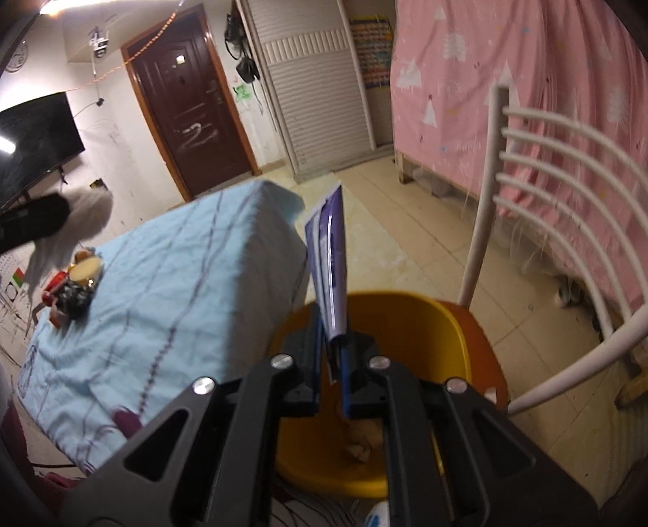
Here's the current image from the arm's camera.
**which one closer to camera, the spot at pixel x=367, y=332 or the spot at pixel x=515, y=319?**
The spot at pixel x=367, y=332 is closer.

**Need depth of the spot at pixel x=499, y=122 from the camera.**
About 25.3cm from the camera.

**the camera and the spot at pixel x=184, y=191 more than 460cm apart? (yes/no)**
No

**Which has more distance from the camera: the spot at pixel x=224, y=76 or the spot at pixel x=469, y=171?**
The spot at pixel x=224, y=76 is farther.

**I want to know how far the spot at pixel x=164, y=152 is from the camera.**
I'd estimate 197.5cm.

